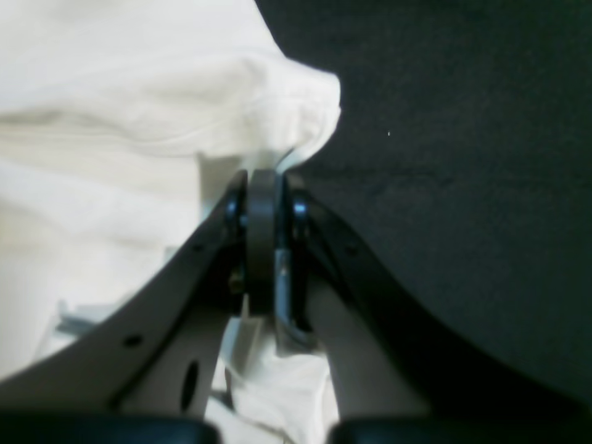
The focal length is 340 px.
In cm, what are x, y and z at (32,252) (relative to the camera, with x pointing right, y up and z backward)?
(-12.0, -1.4, -14.5)

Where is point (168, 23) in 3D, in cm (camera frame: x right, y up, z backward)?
(-5.1, 8.0, -13.2)

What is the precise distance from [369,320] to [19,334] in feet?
0.59

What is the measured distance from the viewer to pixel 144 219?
0.484 feet

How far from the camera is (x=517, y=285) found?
0.21m

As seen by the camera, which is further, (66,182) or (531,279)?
(531,279)

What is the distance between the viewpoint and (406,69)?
0.16 meters

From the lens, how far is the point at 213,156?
5.38 inches

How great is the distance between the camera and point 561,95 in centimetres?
18.5

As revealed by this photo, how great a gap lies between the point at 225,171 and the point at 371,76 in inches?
3.23

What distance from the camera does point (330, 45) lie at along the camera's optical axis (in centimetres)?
15.1

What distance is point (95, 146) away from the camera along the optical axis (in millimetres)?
137

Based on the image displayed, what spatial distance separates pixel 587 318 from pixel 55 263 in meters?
0.32

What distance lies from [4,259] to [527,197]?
0.27m

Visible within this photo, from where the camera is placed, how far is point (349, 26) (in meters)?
0.15

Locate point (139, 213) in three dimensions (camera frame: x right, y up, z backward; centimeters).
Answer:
(-7.0, 0.4, -14.7)

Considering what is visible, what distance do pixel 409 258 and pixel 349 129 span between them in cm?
7.8

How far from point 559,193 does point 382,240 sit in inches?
4.26

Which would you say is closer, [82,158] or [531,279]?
[82,158]

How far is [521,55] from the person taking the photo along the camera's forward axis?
17.4 centimetres
